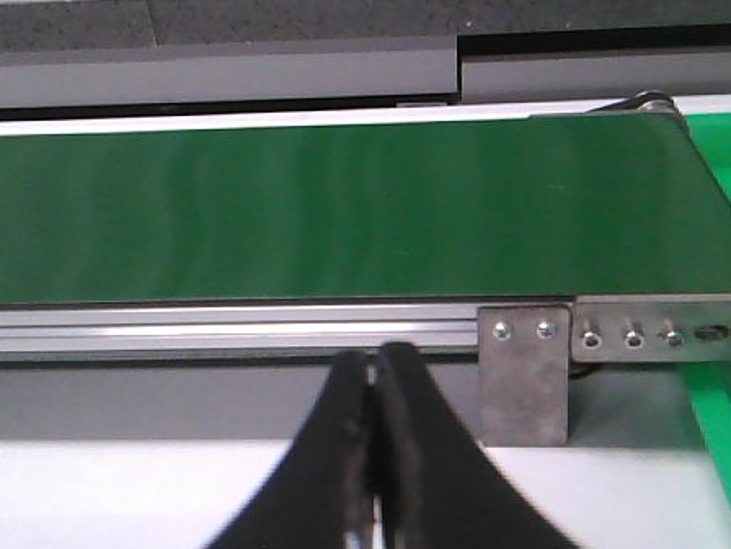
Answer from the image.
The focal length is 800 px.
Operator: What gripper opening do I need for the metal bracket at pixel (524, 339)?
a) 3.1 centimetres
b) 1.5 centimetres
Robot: a
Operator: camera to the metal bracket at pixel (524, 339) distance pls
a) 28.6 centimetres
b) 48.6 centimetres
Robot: a
